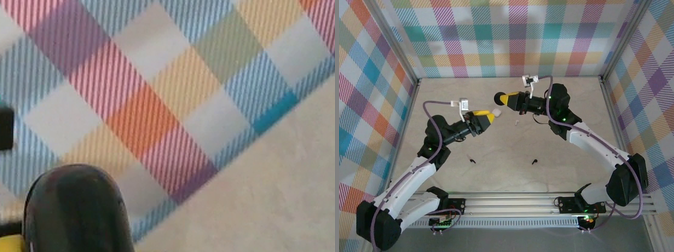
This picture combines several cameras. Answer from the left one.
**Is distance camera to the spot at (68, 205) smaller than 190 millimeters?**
Yes.

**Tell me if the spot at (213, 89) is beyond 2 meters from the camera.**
No.

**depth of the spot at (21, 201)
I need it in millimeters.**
702 millimeters.

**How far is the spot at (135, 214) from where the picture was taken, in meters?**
0.781 meters.

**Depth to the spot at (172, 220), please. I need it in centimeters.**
71.9 centimeters.

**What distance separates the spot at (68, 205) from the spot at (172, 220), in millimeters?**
652 millimeters.

